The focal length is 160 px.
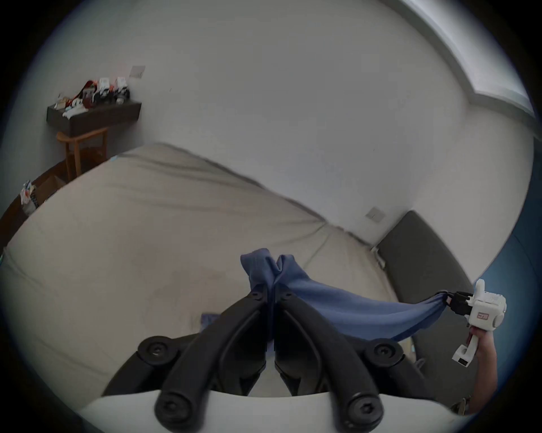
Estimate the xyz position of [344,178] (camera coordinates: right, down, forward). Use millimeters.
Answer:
(490, -256, 981)

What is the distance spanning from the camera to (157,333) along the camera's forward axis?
9.31 inches

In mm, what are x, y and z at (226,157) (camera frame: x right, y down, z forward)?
(-290, -390, 969)

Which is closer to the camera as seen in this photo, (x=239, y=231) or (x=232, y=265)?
(x=232, y=265)

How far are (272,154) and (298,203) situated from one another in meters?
0.385

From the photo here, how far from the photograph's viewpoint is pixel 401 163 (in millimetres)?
854

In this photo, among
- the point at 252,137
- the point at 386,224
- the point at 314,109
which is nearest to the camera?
the point at 314,109

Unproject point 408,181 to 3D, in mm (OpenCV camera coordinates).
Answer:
(1052, -274, 912)

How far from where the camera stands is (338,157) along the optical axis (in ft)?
2.983

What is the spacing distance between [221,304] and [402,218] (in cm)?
142.3

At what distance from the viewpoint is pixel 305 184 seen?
1.035m

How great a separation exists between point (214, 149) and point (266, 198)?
474 mm

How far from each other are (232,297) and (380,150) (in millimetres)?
1140

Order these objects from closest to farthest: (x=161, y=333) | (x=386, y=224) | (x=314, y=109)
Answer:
(x=161, y=333) → (x=314, y=109) → (x=386, y=224)

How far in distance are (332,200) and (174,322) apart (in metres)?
1.103

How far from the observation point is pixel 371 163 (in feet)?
2.933

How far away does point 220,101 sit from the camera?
767mm

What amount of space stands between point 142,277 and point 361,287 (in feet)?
3.119

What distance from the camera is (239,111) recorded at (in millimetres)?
803

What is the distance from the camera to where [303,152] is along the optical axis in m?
0.919

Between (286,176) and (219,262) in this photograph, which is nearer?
(219,262)

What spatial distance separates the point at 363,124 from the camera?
76.8 cm

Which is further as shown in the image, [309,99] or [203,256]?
[309,99]
